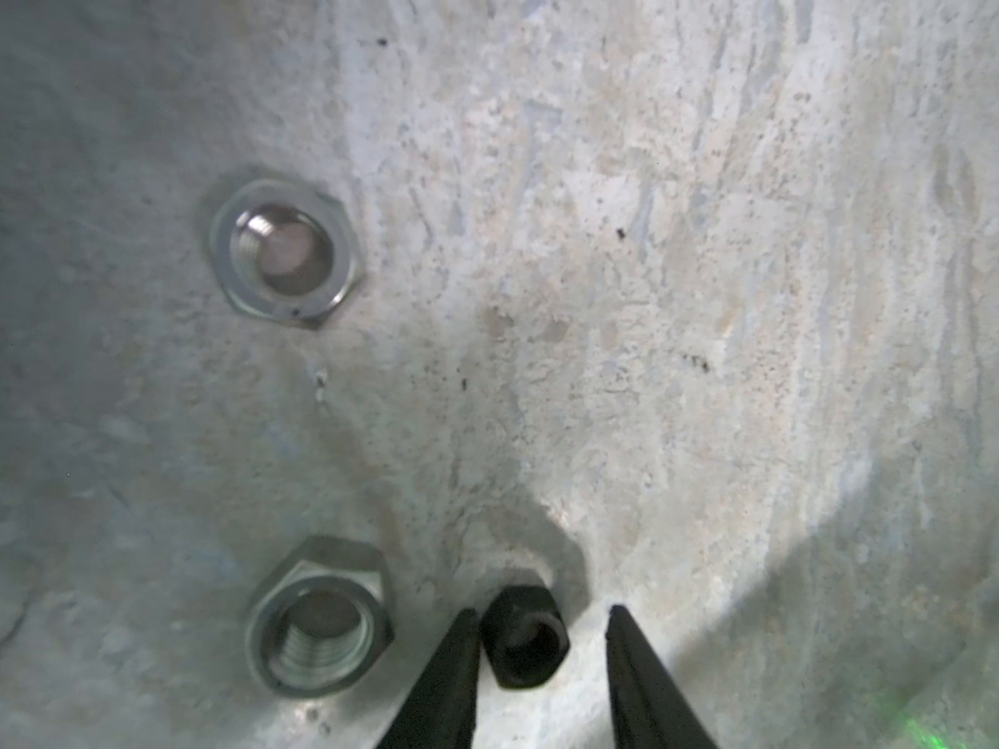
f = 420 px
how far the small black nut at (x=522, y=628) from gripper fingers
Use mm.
5 mm
